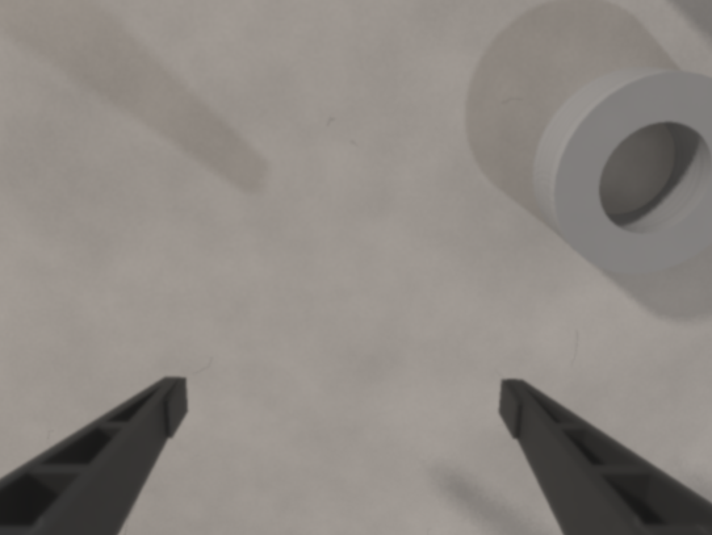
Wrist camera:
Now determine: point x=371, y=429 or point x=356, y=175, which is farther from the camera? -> Point x=371, y=429.
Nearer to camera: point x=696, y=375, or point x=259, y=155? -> Point x=259, y=155.
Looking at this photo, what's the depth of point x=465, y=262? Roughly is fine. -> 19 cm.
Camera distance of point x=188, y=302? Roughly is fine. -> 19 cm.
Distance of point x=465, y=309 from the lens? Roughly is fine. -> 20 cm.
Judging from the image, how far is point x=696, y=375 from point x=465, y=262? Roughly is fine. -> 10 cm.
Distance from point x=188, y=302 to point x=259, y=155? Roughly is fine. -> 6 cm.
